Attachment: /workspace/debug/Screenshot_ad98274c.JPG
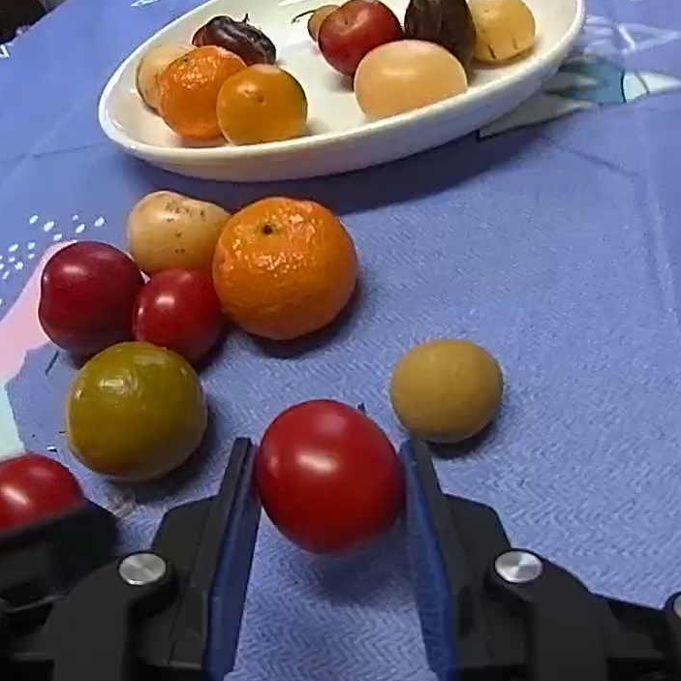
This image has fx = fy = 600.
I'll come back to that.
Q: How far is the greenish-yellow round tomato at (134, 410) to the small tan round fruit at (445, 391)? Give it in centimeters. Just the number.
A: 7.9
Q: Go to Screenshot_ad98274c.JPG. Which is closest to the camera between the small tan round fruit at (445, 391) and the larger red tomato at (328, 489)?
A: larger red tomato
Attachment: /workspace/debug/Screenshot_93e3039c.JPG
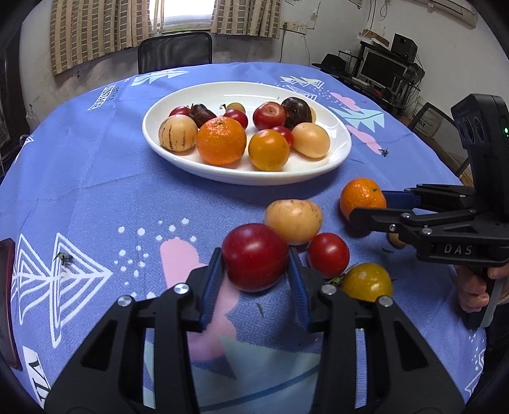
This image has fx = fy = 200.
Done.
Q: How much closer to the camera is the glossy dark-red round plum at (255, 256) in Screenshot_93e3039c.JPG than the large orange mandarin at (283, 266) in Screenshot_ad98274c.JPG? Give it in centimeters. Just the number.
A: 7.4
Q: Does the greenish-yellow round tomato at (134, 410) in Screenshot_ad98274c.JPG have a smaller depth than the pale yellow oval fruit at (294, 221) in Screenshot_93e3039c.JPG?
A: nope
